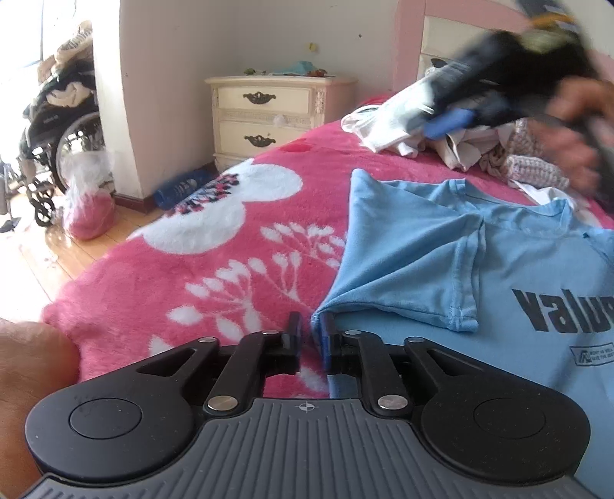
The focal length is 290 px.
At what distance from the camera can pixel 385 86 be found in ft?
3.741

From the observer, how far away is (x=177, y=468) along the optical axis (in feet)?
0.128

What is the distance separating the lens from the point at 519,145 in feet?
1.230

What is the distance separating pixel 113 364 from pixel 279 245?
14.5 centimetres

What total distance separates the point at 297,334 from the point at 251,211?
0.169 m

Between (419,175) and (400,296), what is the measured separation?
0.246 meters

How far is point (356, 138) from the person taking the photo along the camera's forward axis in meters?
0.463

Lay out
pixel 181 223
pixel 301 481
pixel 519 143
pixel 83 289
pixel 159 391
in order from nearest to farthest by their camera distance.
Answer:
1. pixel 301 481
2. pixel 159 391
3. pixel 83 289
4. pixel 181 223
5. pixel 519 143

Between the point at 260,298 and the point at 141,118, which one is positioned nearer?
the point at 260,298

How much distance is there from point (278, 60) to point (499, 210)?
1.424 metres

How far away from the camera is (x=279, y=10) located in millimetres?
1087

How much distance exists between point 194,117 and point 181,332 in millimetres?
1331

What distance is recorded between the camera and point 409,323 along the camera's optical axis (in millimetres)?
164

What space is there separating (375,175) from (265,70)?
1.328 m

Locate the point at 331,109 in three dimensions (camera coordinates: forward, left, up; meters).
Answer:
(0.979, -0.090, 0.543)

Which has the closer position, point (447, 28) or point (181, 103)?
point (447, 28)

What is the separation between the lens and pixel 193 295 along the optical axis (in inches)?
6.80

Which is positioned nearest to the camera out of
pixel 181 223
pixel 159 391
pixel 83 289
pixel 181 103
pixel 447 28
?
pixel 159 391

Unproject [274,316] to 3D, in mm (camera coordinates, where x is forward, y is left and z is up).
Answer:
(165, 19, -36)

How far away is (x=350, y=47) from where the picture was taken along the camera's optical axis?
43.33 inches

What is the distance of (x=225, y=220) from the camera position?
0.242 meters

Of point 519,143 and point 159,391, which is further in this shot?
point 519,143

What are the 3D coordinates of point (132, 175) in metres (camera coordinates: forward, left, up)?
(1.094, 0.790, 0.358)
